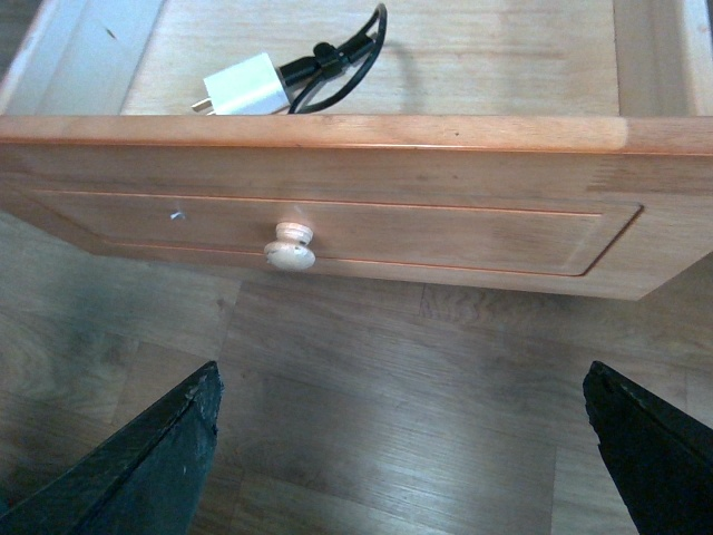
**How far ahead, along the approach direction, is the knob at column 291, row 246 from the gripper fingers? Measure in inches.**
4.3 inches

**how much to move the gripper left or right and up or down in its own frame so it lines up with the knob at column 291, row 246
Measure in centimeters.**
left 3.9 centimeters / down 2.4 centimeters

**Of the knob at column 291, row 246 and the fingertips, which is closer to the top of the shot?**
the knob at column 291, row 246

